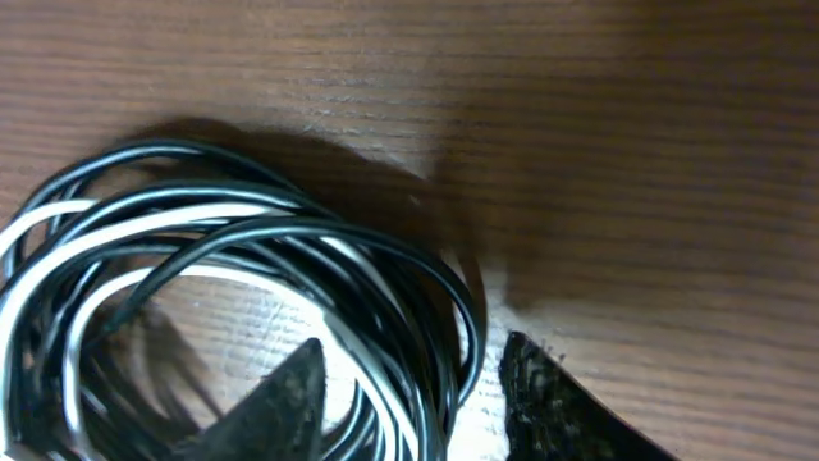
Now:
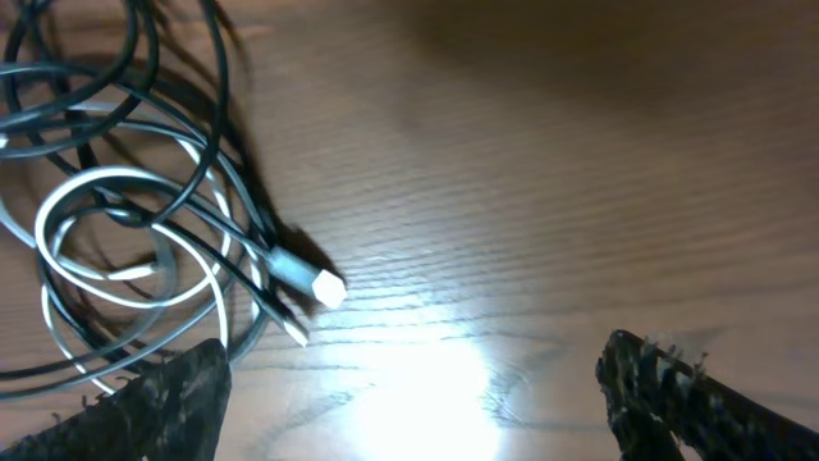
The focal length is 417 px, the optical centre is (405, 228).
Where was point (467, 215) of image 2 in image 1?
[796, 345]
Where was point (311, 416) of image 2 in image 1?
out of view
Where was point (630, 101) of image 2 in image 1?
out of view
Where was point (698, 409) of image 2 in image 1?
on the gripper
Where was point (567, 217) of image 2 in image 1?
out of view
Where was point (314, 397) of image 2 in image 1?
out of view
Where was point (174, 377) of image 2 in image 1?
on the gripper
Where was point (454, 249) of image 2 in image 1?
[738, 394]
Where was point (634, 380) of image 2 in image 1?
on the gripper
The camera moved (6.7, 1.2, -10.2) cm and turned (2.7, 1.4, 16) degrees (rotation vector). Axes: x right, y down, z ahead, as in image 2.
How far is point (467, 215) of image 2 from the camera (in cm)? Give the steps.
Match in image 1: (796, 345)
Lens distortion: small
Corrected for the turn = (796, 345) rotated by (-2.7, -1.4, -16) degrees = (800, 253)
Parallax in x = 800 - 467 = 333 px
Pixels from centre = 800 - 405 = 395 px
Depth = (focal length × move right - pixels from centre × move ahead) / parallax = (417 × 6.7 - 395 × (-10.2)) / 333 = (2793.9 - (-4029)) / 333 = 6822.9 / 333 = 20.5 cm
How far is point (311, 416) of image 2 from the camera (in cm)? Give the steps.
Match in image 1: out of view, so can't triangulate
Estimated depth ≈ 23.4 cm
